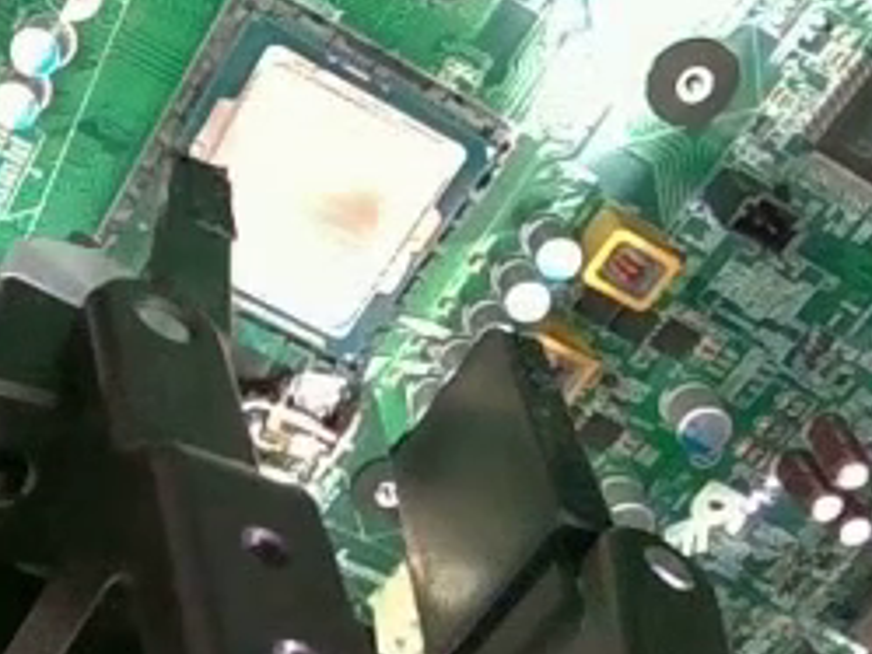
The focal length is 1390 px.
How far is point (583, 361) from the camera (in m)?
0.196
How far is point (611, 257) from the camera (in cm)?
18.8
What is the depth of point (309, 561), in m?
0.090
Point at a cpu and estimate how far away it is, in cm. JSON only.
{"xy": [334, 201], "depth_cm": 18.6}
